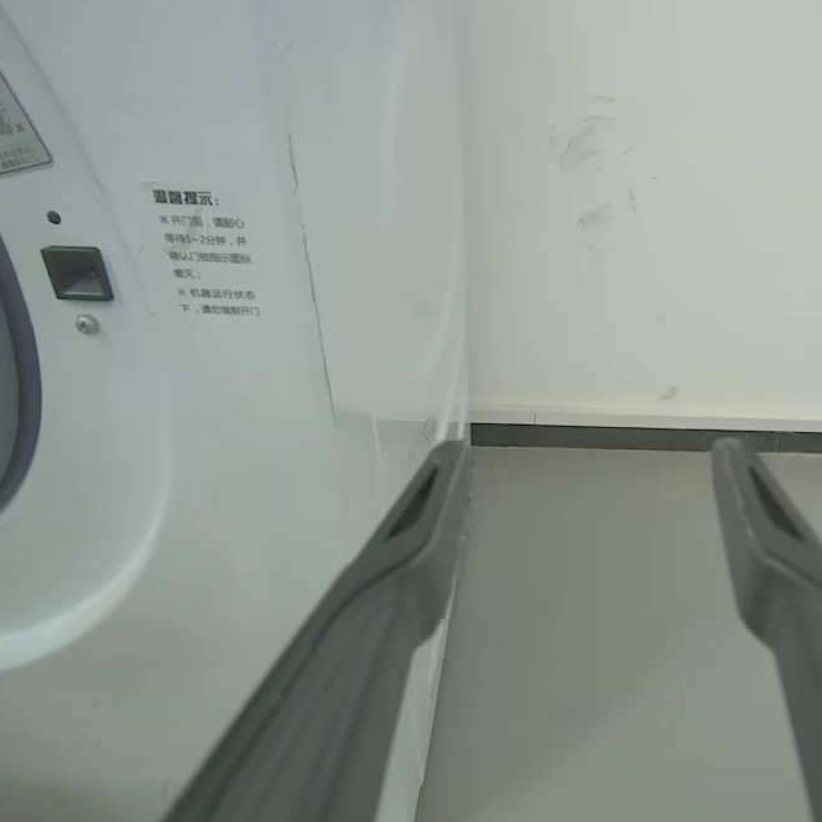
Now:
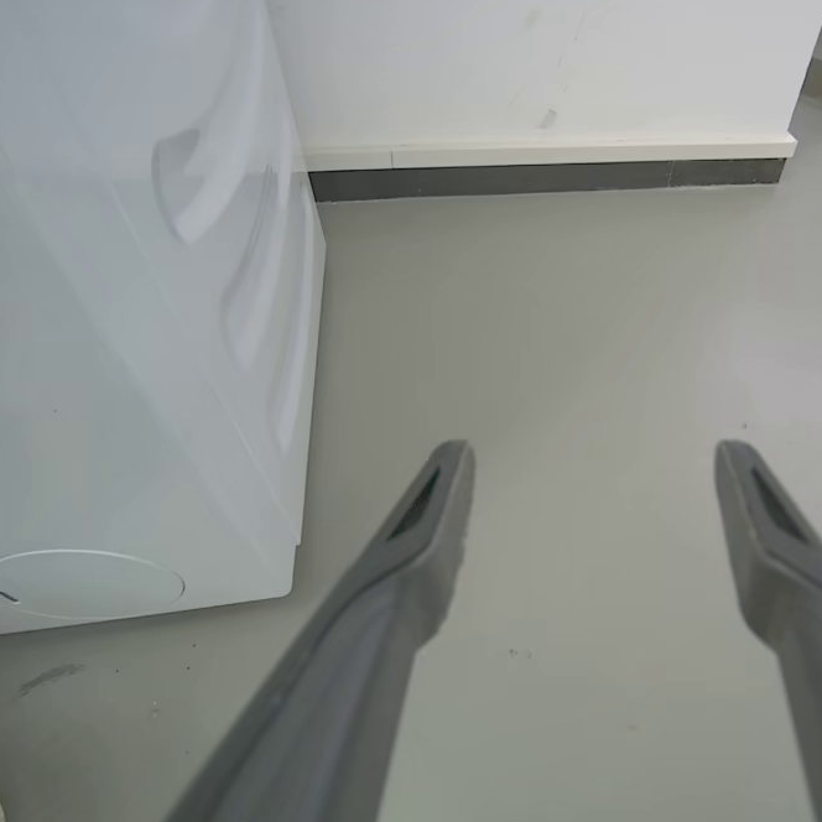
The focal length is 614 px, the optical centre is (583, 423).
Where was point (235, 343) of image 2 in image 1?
hidden
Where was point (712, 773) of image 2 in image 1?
out of view
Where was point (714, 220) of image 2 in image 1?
[820, 487]
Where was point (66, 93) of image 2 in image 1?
[373, 432]
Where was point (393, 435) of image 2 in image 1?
[511, 672]
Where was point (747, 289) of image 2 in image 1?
out of view
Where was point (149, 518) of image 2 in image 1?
hidden
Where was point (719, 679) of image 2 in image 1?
out of view
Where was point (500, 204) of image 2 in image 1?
[623, 458]
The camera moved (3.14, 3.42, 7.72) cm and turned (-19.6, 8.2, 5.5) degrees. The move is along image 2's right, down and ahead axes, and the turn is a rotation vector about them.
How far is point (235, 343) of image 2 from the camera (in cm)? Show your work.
In image 1: hidden, so can't triangulate
Depth by eye ~ 39.5 cm
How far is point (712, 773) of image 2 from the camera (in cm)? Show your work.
In image 1: out of view, so can't triangulate
Depth by eye ~ 43.4 cm
